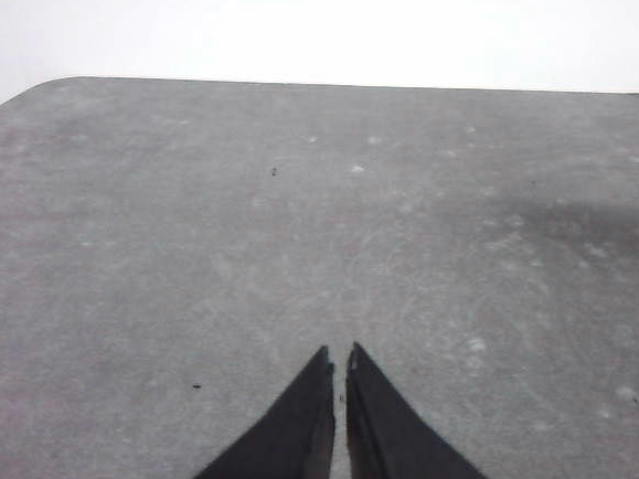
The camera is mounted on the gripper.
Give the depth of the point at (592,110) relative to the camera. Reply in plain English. The distance between the lens and the point at (592,110) is 0.618 m.
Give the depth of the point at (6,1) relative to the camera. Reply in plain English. The distance between the lens and the point at (6,1) is 0.659 m.
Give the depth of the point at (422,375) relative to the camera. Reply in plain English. The distance between the lens and the point at (422,375) is 0.262 m.
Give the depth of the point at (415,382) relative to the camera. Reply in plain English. The distance between the lens and the point at (415,382) is 0.258 m.
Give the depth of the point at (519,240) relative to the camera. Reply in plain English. The distance between the lens and the point at (519,240) is 0.372 m.
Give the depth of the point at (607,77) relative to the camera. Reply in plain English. The distance between the lens and the point at (607,77) is 0.668 m.
